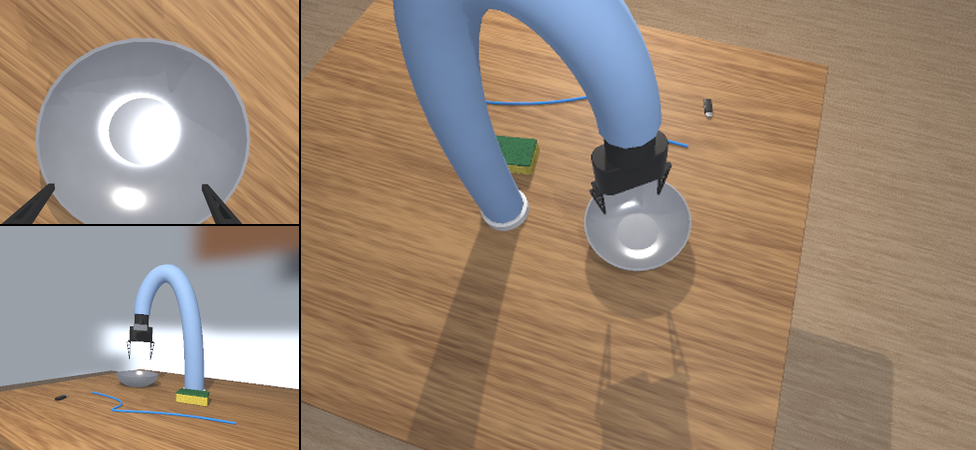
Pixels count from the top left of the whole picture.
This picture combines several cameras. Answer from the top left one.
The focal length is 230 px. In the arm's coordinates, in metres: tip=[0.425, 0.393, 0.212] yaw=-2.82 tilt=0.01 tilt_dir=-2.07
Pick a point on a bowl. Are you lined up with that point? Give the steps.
Bowl: pixel (142, 134)
Spot straight below the gripper: (135, 131)
Offset right in the image ≈ 0.008 m
Offset up in the image ≈ -0.004 m
Image right, in the arm's axes = (cos(yaw), sin(yaw)) = (cos(-2.82), sin(-2.82)) = (-0.949, -0.316)
Image up, in the arm's axes = (-sin(yaw), cos(yaw)) = (0.316, -0.949)
Move = offset right × image right + offset up × image up = 0.008 × (-0.949, -0.316) + (-0.004) × (0.316, -0.949) = (-0.009, 0.001) m
New position = tip + move = (0.425, 0.393) + (-0.009, 0.001) = (0.416, 0.394) m
Distance to move = √((-0.009)² + 0.001²) = 0.009 m
Lined up (within 0.02 m)? 0.009 < 0.02, so yes
